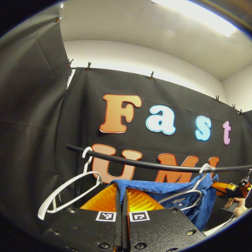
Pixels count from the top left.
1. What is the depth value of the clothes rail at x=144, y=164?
It's about 25.1 cm away.
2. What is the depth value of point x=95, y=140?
It's about 69.9 cm away.
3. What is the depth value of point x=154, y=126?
It's about 74.3 cm away.
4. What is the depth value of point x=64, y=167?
It's about 64.3 cm away.
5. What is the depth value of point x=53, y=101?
It's about 61.0 cm away.
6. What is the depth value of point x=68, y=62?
It's about 68.5 cm away.
